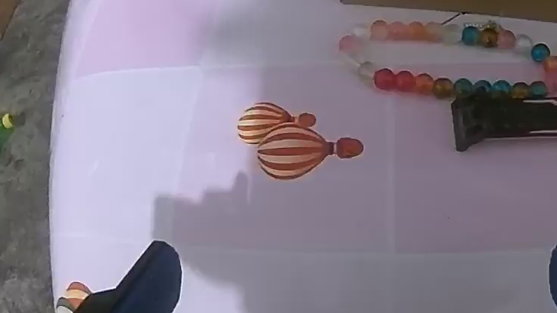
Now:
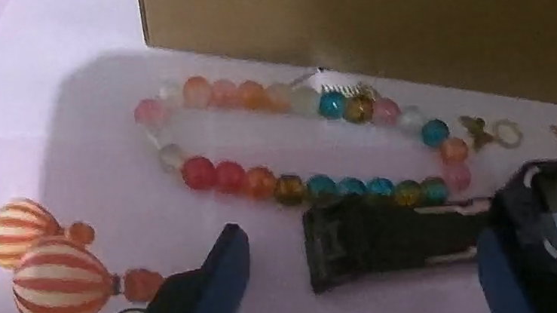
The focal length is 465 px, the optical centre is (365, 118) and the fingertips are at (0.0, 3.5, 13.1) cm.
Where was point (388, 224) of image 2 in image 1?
[505, 110]
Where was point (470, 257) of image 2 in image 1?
out of view
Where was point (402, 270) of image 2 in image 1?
[514, 137]
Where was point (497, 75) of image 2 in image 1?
out of view
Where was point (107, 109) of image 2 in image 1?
[317, 44]
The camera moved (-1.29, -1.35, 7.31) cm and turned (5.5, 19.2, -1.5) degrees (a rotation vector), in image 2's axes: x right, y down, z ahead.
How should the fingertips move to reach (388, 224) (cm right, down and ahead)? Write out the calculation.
In image 1: (505, 110)
Lens distortion: small
Without the rotation = (505, 110) rotated by (-5.5, -19.2, 1.5) degrees = (345, 156)
Shift in y = 156 - 224 = -68 px
Pixels from centre = 156 - 118 = 38 px
Depth = (focal length · move down - pixels from centre · move ahead) / shift = (465 · (-1.35) - 38 · 7.31) / (-68) = (-627.75 - 277.78) / (-68) = -905.53 / (-68) = 13.3 cm
Right of the camera = (x - centre x) · depth / focal length = (388 - 365) · 13.3 / 465 = 0.7 cm
Down from the camera = (y - centre y) · depth / focal length = (224 - 118) · 13.3 / 465 = 3.0 cm
Offset = (right, down, depth) - fingertips = (0.7, 3.0, 13.3) - (0.0, 3.5, 13.1) = (0.7, -0.5, 0.2) cm
Would the fingertips close on that exact spot? yes
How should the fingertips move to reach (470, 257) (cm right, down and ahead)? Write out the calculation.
In image 1: out of view, so can't triangulate
Depth ≈ 13.1 cm
Right of the camera ≈ 3.1 cm
Down from the camera ≈ 4.1 cm
Offset = (right, down, depth) - fingertips = (3.1, 4.1, 13.1) - (0.0, 3.5, 13.1) = (3.1, 0.6, 0.0) cm
Would the fingertips close on that exact spot? maybe
